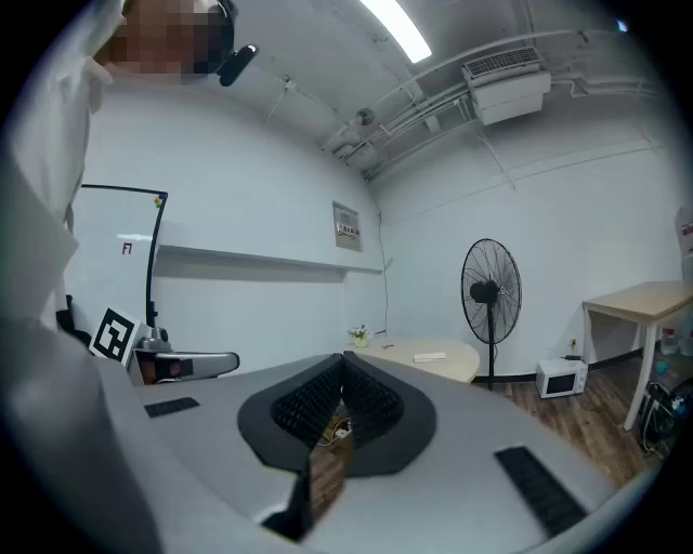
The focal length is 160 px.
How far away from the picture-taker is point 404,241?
2243mm

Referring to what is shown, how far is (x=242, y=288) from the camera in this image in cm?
113.0

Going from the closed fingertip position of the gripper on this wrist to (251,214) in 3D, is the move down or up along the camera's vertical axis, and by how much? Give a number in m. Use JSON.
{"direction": "up", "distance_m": 0.520}

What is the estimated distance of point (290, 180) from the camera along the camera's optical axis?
4.811 feet

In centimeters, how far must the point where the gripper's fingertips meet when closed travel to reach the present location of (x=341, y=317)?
174.6

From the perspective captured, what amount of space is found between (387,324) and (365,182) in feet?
7.693

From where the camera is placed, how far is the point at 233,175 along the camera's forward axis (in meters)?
1.054

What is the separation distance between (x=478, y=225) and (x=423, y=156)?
1.300m

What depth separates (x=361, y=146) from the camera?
6.489 feet

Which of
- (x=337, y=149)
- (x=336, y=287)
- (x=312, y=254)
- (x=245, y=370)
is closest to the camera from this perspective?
(x=245, y=370)

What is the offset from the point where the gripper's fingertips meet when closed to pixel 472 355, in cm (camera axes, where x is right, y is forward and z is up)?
(68.8, 59.6, -38.3)

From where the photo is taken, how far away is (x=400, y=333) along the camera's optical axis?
222.8 cm

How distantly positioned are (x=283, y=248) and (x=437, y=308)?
1885 mm

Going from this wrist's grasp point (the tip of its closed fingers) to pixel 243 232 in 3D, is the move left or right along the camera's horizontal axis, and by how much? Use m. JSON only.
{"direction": "left", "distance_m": 0.748}

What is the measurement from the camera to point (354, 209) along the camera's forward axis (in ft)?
7.024

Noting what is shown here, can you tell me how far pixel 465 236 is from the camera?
1.671 m

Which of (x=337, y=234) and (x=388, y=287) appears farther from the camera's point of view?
(x=388, y=287)

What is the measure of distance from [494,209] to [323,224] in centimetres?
194.5

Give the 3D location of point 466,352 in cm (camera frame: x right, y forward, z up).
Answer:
(68.6, 76.4, -44.4)

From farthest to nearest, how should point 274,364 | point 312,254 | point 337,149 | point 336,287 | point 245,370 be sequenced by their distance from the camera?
point 337,149 → point 336,287 → point 312,254 → point 274,364 → point 245,370

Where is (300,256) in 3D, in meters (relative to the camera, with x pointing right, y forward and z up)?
(-0.397, 1.394, 0.153)

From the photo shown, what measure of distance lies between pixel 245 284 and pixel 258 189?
794 millimetres

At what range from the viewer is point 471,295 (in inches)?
45.94

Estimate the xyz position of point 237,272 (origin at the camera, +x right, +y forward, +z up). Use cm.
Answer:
(-83.0, 112.6, 1.9)

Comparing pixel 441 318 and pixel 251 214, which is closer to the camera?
pixel 251 214

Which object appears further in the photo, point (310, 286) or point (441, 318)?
point (441, 318)

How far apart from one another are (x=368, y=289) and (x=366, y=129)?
2.162m
